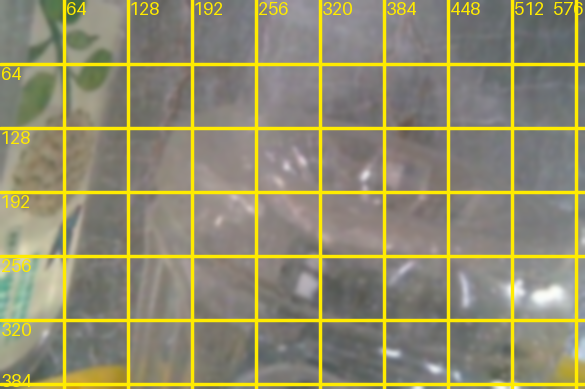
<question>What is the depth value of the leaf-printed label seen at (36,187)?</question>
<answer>Maybe 3.4 in.</answer>
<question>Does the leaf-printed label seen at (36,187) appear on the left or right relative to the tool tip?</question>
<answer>I'm going with left.</answer>
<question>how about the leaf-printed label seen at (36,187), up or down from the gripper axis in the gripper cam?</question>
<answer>Should be up.</answer>
